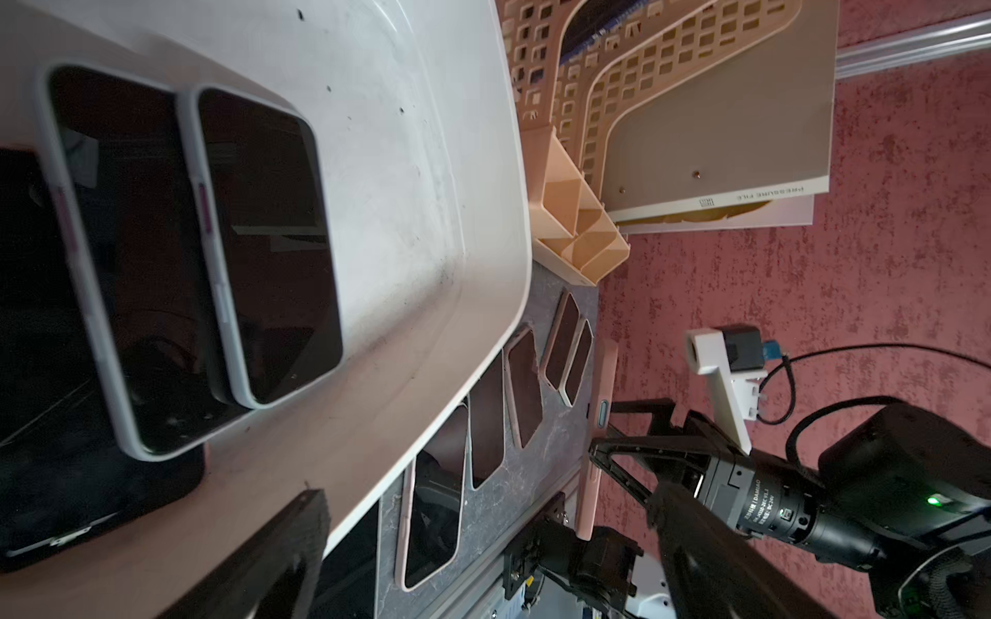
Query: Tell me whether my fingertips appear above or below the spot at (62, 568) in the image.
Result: The fingertips appear above the spot at (62, 568) in the image.
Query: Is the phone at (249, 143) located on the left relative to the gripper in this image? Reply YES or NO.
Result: YES.
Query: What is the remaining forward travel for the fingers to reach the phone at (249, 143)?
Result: It's 128 mm.
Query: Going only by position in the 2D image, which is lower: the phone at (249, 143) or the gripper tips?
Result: The gripper tips are lower in the 2D image.
